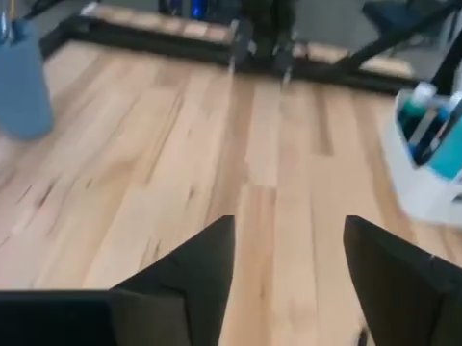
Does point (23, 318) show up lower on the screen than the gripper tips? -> Yes.
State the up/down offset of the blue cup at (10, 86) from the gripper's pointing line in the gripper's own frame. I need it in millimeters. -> In the eye-in-hand camera, the up/down gap between the gripper's aim and the blue cup at (10, 86) is 32 mm up.
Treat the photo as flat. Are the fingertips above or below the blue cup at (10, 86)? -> In the photo, the fingertips are below the blue cup at (10, 86).
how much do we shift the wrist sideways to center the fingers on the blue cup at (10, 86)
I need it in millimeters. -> The lateral move that lines the hand up with the blue cup at (10, 86) is 289 mm left.
